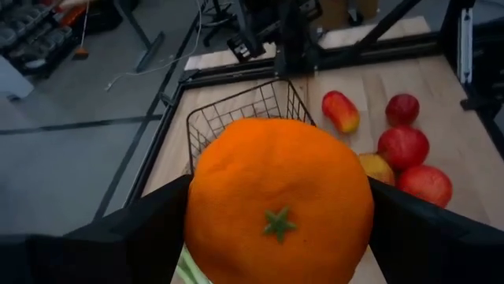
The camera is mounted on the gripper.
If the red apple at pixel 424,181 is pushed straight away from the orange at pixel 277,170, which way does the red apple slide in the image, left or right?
Right
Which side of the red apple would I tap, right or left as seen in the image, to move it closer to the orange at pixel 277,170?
Right
